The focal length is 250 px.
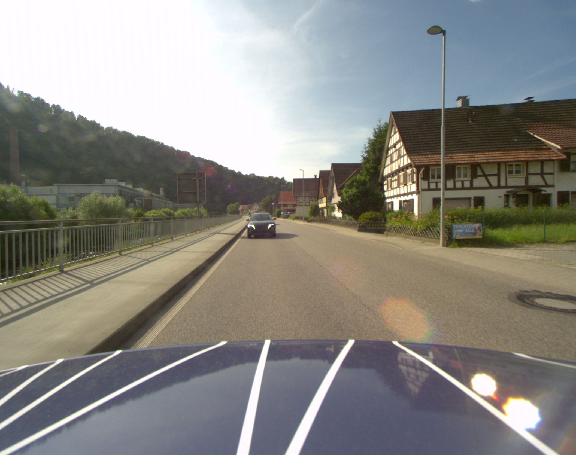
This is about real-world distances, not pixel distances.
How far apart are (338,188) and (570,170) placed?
23758 mm

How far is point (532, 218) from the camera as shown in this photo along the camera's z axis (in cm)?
1365

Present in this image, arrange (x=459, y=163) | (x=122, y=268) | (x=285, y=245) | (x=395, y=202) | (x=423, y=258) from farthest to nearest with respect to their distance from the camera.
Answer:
(x=395, y=202) → (x=459, y=163) → (x=285, y=245) → (x=423, y=258) → (x=122, y=268)

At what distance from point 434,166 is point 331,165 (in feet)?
83.6

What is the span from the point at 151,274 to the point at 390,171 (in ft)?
79.5

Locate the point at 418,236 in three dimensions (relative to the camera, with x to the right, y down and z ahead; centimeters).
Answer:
(570, 39, 1154)

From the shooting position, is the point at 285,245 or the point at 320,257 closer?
the point at 320,257

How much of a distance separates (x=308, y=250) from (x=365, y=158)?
21.4 meters

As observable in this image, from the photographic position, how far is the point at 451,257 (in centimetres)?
879

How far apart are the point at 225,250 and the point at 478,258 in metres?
9.21

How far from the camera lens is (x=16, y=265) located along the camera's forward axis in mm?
4365

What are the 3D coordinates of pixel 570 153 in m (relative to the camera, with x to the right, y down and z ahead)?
(18.82, -5.02, 18.10)

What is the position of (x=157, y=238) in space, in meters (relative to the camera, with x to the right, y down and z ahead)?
(-5.91, 0.51, 10.78)

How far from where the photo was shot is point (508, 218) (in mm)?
13535

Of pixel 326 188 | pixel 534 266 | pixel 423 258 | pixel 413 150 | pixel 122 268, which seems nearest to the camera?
pixel 122 268

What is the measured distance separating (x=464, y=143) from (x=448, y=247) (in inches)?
566

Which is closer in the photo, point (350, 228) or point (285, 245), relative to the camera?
point (285, 245)

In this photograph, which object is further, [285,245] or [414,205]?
[414,205]

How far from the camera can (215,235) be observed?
1631cm

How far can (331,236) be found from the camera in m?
17.0

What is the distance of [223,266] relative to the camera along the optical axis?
8.03 metres

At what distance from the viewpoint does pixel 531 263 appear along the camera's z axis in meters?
7.58

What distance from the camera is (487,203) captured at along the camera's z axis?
18.7 m
